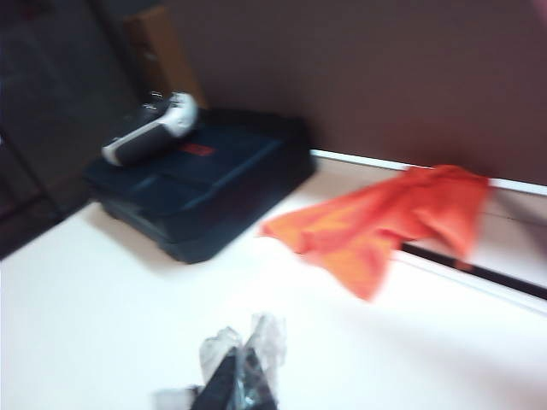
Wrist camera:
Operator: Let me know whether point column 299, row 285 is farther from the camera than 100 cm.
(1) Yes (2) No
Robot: (2) No
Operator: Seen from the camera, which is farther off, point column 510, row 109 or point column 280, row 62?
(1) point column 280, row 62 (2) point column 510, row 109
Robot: (1) point column 280, row 62
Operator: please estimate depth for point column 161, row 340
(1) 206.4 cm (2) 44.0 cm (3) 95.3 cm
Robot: (2) 44.0 cm
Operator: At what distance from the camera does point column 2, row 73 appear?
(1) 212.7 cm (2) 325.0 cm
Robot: (1) 212.7 cm
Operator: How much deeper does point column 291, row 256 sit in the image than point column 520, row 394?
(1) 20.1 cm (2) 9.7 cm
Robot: (1) 20.1 cm
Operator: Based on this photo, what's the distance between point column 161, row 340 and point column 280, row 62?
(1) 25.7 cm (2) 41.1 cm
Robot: (2) 41.1 cm
